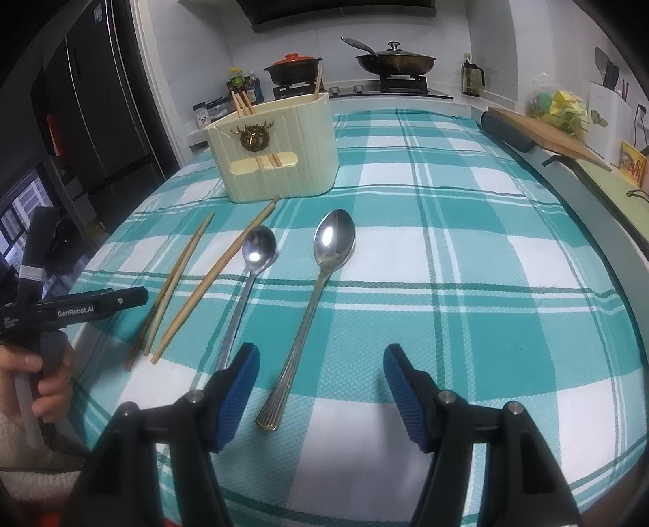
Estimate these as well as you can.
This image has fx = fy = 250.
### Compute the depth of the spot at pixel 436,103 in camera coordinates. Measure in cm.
55.6 centimetres

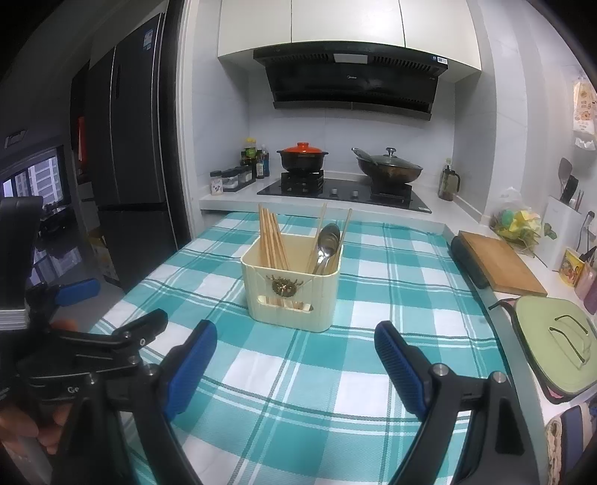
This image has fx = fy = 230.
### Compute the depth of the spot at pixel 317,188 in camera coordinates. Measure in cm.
104.0 centimetres

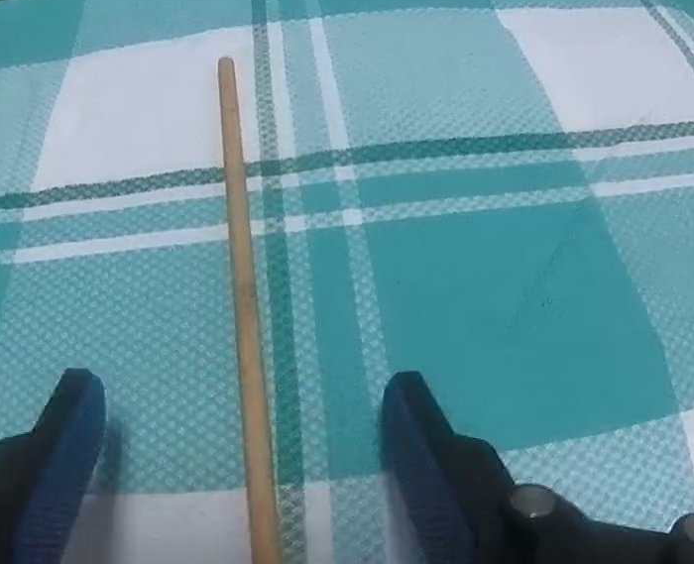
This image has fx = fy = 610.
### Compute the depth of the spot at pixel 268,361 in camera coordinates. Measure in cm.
14.8 centimetres

